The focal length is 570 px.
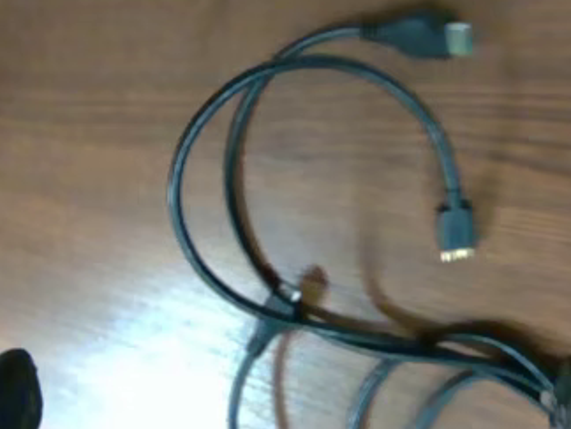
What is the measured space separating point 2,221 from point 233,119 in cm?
23.7

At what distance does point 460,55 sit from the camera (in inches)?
9.38

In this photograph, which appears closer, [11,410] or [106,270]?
[11,410]

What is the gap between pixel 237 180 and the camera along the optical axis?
31.9 centimetres

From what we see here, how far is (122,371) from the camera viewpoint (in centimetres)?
39.3

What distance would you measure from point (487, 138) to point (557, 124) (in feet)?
0.094

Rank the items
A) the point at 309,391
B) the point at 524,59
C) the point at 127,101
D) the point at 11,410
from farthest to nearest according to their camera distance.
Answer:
1. the point at 127,101
2. the point at 309,391
3. the point at 524,59
4. the point at 11,410

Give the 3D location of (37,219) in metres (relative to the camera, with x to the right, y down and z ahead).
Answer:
(-0.180, 0.003, 0.420)

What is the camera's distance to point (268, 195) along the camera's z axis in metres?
0.309

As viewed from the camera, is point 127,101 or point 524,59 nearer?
point 524,59

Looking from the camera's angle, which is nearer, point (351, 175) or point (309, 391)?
point (351, 175)

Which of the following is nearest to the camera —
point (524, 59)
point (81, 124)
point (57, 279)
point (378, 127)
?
point (524, 59)

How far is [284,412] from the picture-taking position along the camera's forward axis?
32.4 cm

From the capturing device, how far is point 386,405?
289 millimetres

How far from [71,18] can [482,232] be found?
0.293 m

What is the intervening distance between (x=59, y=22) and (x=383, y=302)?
0.925ft

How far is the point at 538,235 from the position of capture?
0.239 metres

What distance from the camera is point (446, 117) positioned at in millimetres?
252

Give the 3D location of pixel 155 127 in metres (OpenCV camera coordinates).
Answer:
(-0.078, -0.053, 0.346)

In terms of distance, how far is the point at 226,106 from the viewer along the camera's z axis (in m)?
0.316

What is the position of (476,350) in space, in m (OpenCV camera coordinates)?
(0.087, 0.061, 0.260)

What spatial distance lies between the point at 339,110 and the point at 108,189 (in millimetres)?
175

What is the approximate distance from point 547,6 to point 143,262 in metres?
0.268
